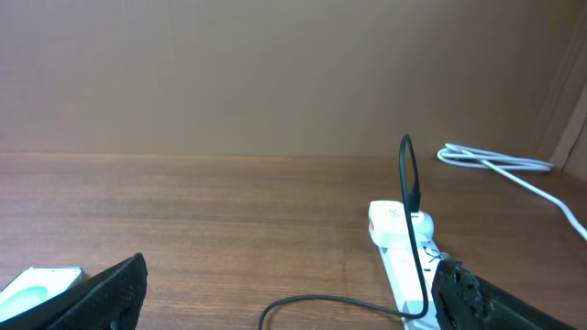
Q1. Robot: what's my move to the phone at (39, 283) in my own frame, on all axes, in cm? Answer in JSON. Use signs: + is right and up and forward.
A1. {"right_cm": -26.9, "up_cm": -17.6, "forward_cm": 16.0}

